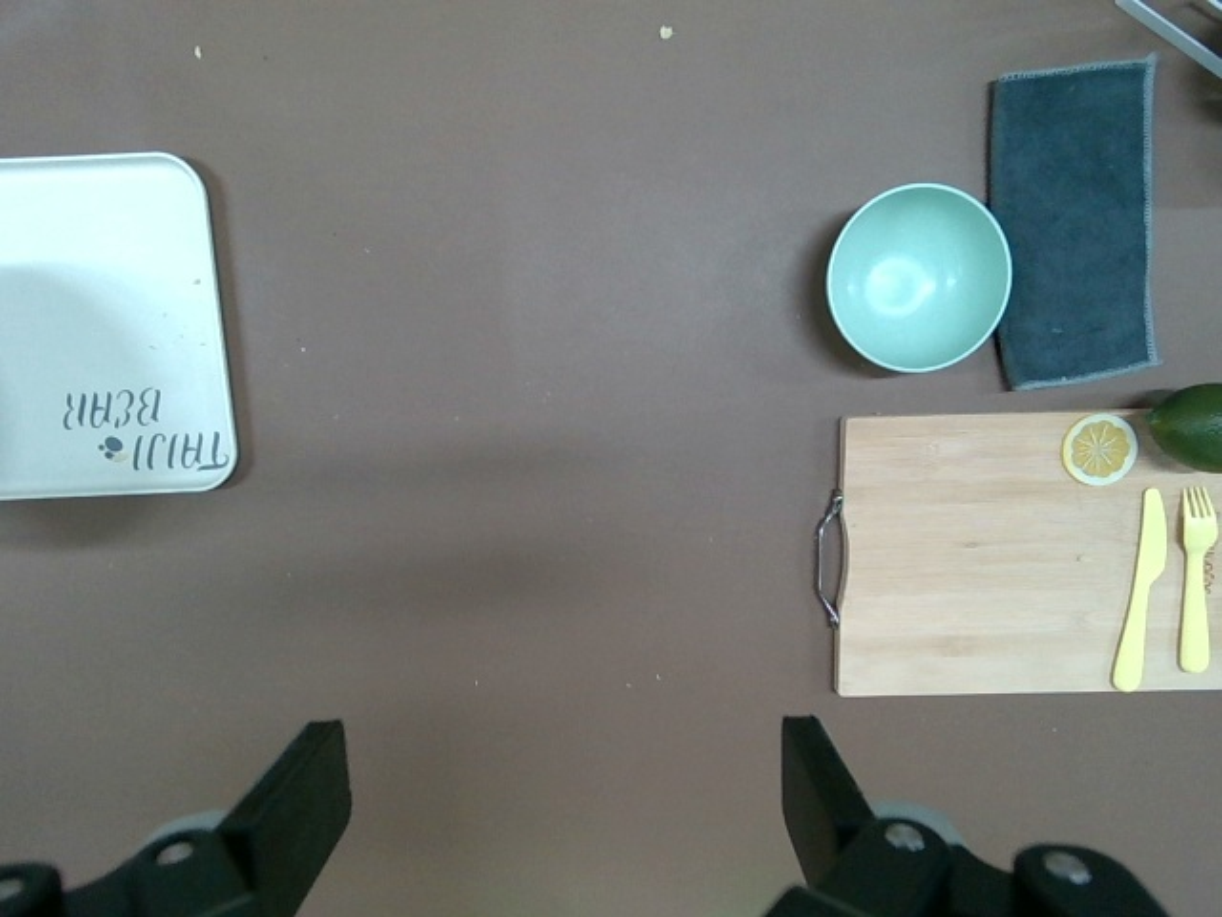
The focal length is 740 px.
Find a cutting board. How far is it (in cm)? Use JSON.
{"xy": [986, 581], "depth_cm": 60.6}
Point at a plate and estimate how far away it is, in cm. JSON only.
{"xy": [117, 405], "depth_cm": 60.3}
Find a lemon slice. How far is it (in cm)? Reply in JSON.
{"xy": [1100, 444], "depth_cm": 58.5}
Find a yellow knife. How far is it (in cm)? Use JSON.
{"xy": [1152, 549], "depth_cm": 59.9}
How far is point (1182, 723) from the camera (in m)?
0.631
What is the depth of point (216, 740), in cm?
64.8
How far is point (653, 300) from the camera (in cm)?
58.6
